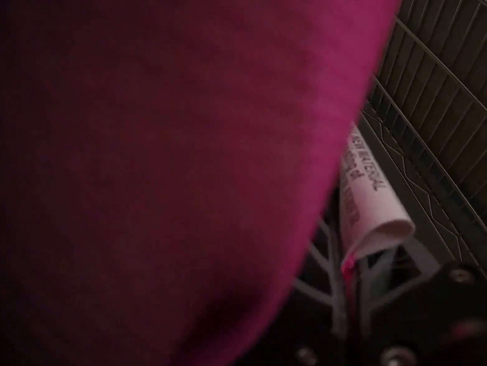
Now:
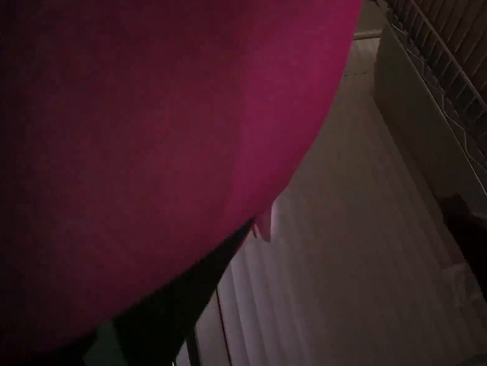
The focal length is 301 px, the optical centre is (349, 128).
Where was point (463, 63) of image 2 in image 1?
[393, 93]
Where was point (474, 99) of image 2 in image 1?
[406, 125]
